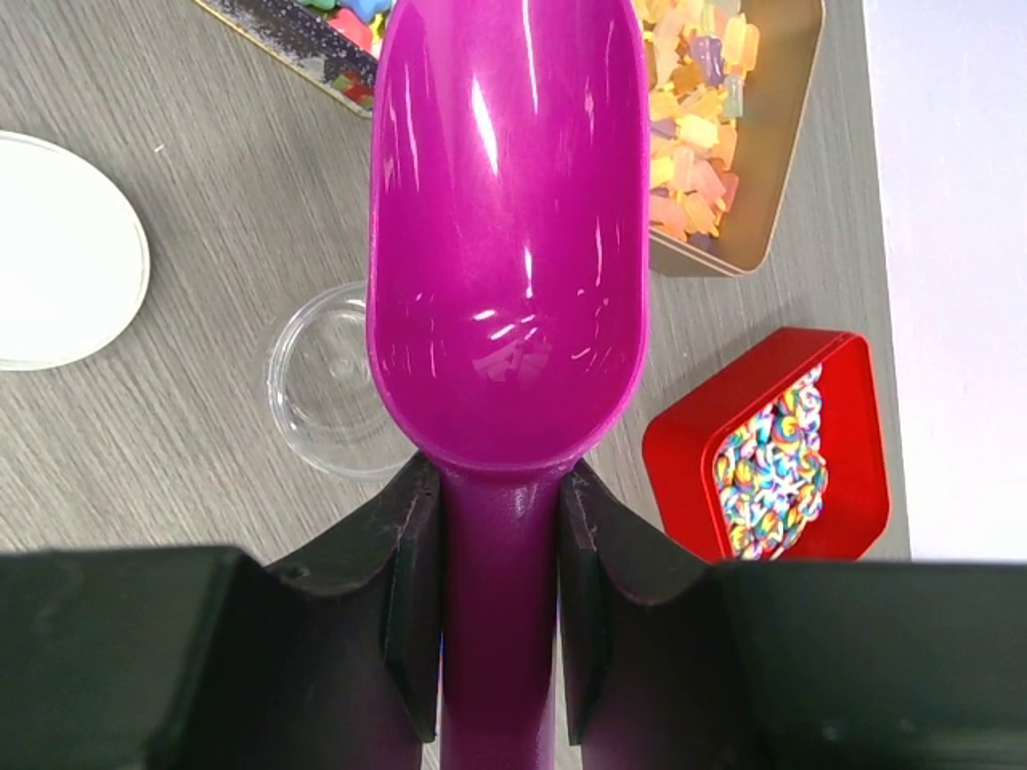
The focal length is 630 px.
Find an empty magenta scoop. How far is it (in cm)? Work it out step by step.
Pixel: (511, 241)
Edge pixels: (376, 385), (636, 385)
Apparent size = 636 − 376 = 260 px
Real size ≈ 4.8 cm
Distance from the camera = focal length × real size ÷ apparent size = 630 × 4.8 ÷ 260 = 11.6 cm
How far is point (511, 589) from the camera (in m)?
0.120
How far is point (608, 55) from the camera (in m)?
0.110
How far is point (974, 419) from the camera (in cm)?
55.8
